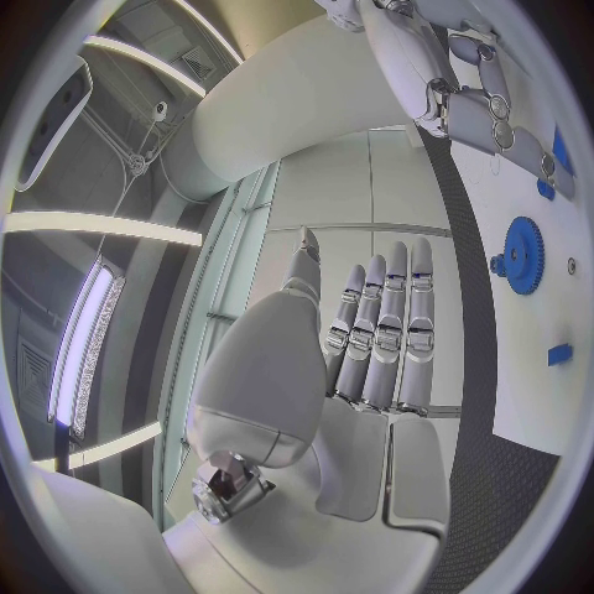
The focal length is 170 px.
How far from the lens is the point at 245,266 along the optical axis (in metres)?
1.784

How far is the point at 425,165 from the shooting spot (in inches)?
39.15

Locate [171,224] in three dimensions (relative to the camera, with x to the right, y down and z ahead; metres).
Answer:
(-1.365, -0.653, 1.420)

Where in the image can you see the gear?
(524, 254)

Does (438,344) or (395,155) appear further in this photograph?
(395,155)

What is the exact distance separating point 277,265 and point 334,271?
1.398 ft

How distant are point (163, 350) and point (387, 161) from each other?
2.426 metres

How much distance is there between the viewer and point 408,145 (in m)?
1.089

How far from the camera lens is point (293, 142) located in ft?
3.771

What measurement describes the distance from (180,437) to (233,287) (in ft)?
4.999

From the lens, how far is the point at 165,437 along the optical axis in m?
1.198

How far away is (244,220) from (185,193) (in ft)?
2.550

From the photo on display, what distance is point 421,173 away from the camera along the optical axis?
3.251 feet

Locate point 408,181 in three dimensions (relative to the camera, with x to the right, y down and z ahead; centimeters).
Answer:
(84.2, -74.0, 101.5)

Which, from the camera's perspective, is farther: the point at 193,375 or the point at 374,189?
the point at 193,375

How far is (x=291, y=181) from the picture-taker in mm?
1401

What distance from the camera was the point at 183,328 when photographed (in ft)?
4.634

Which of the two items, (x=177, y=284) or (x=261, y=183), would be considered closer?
(x=177, y=284)
